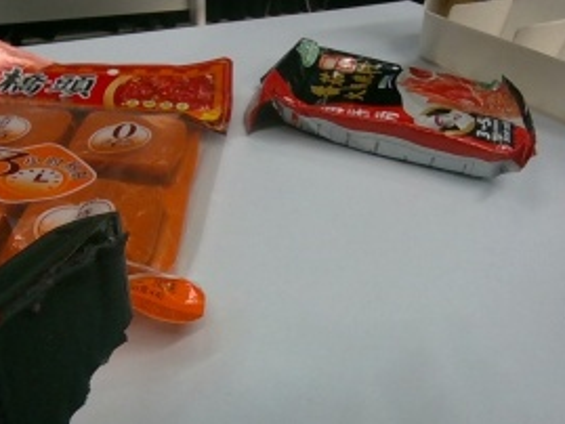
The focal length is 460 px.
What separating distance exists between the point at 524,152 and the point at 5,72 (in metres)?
0.37

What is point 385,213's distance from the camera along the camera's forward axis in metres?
0.28

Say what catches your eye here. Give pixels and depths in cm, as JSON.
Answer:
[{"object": "multipack", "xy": [17, 173], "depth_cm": 23.5}]

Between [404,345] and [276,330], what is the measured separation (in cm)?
5.8

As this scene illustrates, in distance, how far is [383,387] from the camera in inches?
7.22

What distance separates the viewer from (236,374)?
18.3cm

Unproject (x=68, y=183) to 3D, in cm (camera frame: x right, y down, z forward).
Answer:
(-10.7, -1.4, 23.4)

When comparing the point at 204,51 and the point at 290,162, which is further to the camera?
the point at 204,51

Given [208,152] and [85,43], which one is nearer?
[208,152]

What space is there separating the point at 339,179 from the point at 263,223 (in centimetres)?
7.0

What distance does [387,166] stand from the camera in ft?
1.04

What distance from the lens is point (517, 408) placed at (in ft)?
0.59

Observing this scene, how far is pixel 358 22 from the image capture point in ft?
1.94

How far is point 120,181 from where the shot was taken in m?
0.24

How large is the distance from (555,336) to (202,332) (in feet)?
0.55

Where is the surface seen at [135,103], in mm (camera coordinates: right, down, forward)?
(-104, -77, 332)

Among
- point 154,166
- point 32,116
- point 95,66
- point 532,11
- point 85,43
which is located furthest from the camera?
point 532,11

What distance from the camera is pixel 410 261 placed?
0.801ft
